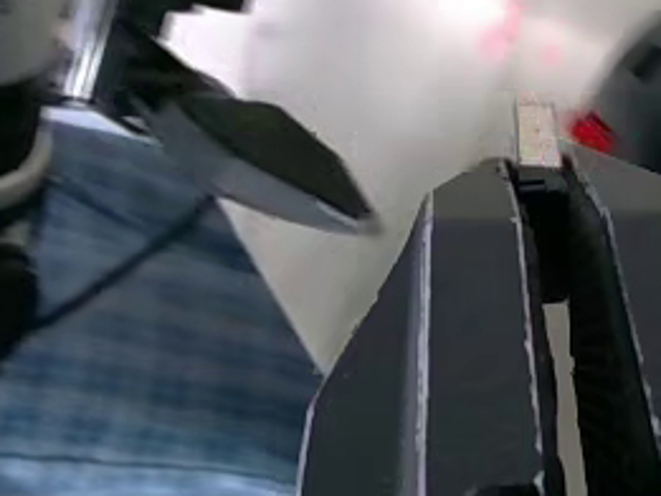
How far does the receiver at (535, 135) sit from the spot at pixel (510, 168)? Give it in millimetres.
About 13 mm
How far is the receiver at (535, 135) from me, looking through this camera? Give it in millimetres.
About 106 mm
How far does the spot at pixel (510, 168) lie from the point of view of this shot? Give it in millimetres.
About 95 mm
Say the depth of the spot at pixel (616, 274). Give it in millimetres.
About 71 mm
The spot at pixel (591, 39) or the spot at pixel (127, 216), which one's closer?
The spot at pixel (591, 39)
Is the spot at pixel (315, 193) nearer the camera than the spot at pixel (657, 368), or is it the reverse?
The spot at pixel (657, 368)
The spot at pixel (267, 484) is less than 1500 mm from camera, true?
Yes
